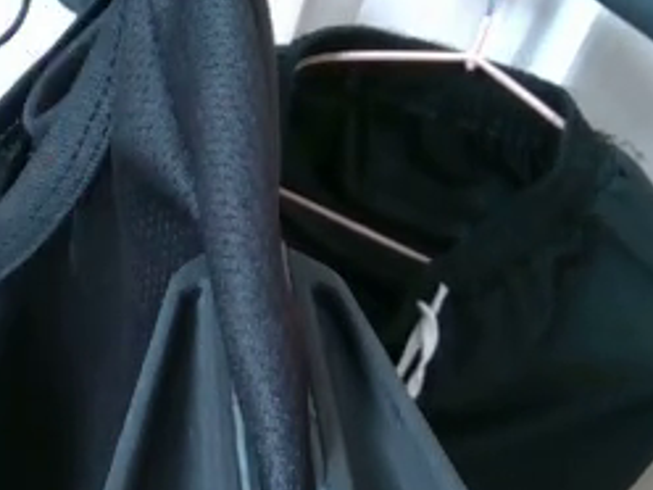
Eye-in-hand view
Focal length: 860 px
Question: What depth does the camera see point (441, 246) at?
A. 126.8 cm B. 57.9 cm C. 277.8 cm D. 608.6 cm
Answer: B

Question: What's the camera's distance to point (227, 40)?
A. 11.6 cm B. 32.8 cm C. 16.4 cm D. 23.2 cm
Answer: A

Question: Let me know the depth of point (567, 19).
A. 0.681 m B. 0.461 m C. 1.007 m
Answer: A

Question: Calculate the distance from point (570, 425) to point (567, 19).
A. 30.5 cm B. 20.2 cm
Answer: A

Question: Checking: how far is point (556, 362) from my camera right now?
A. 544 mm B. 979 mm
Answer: A

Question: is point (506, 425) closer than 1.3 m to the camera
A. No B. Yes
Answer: B

